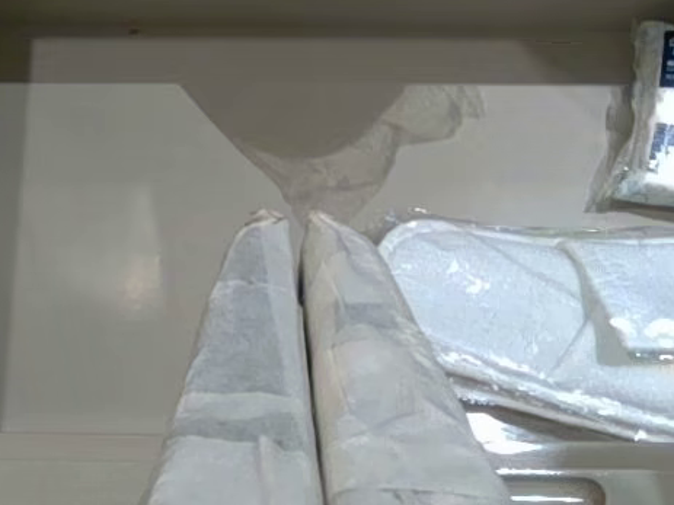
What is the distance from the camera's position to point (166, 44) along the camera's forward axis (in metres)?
0.58

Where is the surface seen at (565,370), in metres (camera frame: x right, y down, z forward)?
(0.113, 0.060, 0.495)

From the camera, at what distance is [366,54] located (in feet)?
1.93

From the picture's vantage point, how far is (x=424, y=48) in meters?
0.59

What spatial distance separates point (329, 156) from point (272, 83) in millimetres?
58

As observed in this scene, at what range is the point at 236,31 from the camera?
0.58 metres

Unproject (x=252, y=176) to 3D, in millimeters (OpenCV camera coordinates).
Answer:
(-51, -43, 556)

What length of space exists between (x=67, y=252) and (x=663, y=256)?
320mm

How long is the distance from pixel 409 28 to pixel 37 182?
0.791ft

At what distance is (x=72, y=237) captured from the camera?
528 millimetres

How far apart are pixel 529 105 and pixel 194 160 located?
0.663ft

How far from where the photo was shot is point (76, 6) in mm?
549

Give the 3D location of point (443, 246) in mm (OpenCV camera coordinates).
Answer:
(54, -2, 516)

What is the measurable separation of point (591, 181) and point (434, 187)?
91 millimetres

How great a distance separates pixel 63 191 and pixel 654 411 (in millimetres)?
338

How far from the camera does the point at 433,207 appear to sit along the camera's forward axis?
0.56m

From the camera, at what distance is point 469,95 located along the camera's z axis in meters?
0.59

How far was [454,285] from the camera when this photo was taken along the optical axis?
1.663 ft
